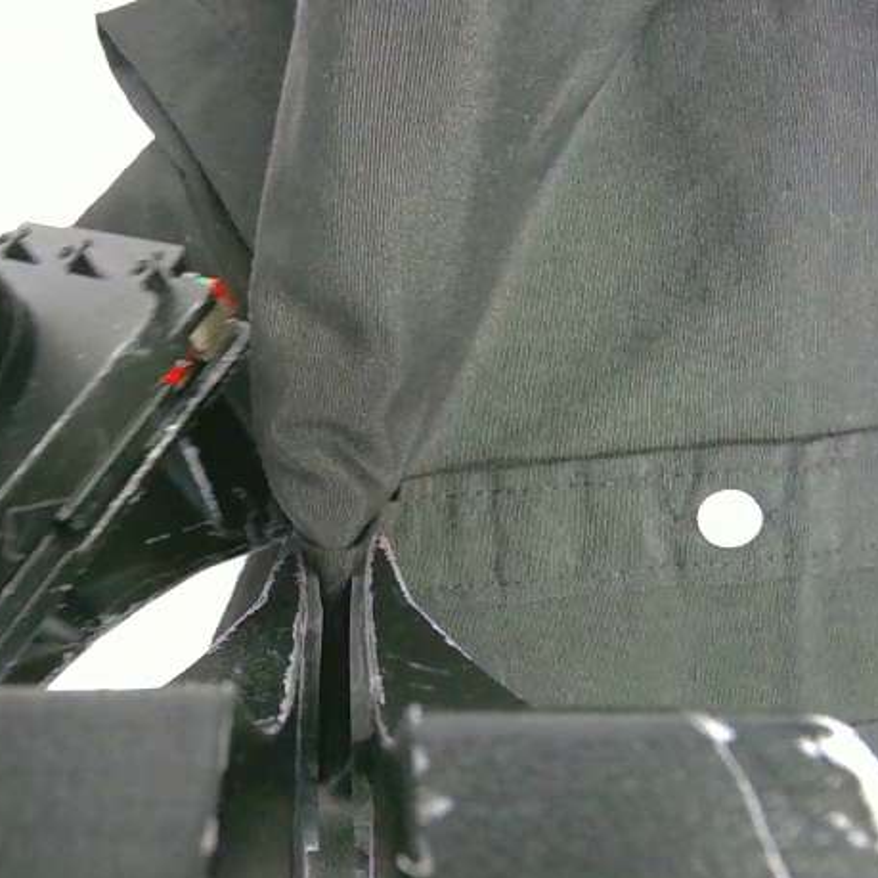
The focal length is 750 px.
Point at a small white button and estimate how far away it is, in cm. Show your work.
Pixel: (731, 517)
Opposite edges: (699, 519), (762, 519)
Size in the image = 762 - 699 = 63 px
Actual size ~ 1.5 cm
Distance from the camera = focal length * actual size / size in the image = 750 * 1.5 / 63 = 17.9 cm
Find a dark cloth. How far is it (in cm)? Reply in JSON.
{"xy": [595, 266], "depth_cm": 17.2}
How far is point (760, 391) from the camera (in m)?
0.174
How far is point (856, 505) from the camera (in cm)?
17.8
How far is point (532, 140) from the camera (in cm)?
15.3
